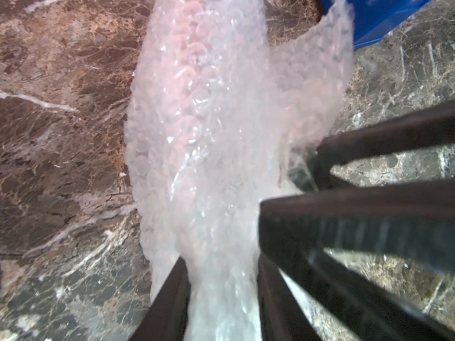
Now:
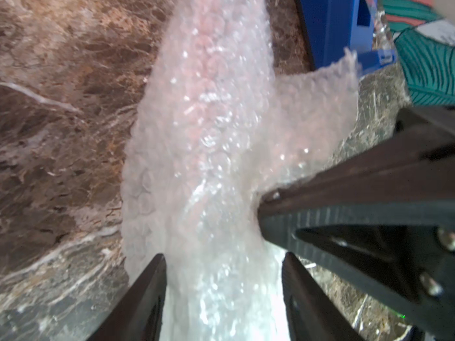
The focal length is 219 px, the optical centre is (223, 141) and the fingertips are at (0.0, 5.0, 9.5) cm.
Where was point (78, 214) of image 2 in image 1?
[81, 199]
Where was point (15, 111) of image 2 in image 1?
[26, 117]
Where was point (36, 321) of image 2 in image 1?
[53, 289]
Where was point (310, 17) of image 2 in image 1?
out of view
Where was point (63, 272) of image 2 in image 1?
[72, 249]
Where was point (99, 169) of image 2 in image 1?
[97, 159]
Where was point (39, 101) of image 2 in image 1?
[43, 106]
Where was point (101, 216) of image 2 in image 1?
[102, 201]
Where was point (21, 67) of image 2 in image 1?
[28, 80]
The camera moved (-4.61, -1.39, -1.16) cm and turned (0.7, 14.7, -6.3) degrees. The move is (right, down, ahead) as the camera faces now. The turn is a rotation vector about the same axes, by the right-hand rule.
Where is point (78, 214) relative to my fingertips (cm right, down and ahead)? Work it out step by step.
Same point in image 1: (81, 199)
Lens distortion: small
With the camera's turn undone = (81, 199) rotated by (-0.7, -14.7, 6.3) degrees = (-26, 193)
Parallax in x = -26 − 78 = -104 px
Pixels from centre = -26 − 223 = -249 px
Depth = (focal length × move right − pixels from centre × move ahead) / parallax = (219 × (-4.61) − (-249) × (-1.16)) / (-104) = (-1009.59 − 288.84) / (-104) = -1298.43 / (-104) = 12.5 cm
Right of the camera ≈ -8.3 cm
Down from the camera ≈ 3.9 cm
Offset = (right, down, depth) − fingertips = (-8.3, 3.9, 12.5) − (0.0, 5.0, 9.5) = (-8.3, -1.1, 3.0) cm
Is that point where the fingertips would close? no
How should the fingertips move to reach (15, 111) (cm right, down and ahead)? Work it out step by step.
Same point in image 1: (26, 117)
Lens distortion: small
With the camera's turn undone = (26, 117) rotated by (-0.7, -14.7, 6.3) degrees = (-103, 79)
Parallax in x = -103 − 15 = -118 px
Pixels from centre = -103 − 223 = -326 px
Depth = (focal length × move right − pixels from centre × move ahead) / parallax = (219 × (-4.61) − (-326) × (-1.16)) / (-118) = (-1009.59 − 378.16) / (-118) = -1387.75 / (-118) = 11.8 cm
Right of the camera = (x − centre x) × depth / focal length = (15 − 223) × 11.8 / 219 = -11.2 cm
Down from the camera = (y − centre y) × depth / focal length = (111 − 141) × 11.8 / 219 = -1.6 cm
Offset = (right, down, depth) − fingertips = (-11.2, -1.6, 11.8) − (0.0, 5.0, 9.5) = (-11.2, -6.6, 2.3) cm
Is that point where the fingertips would close? no
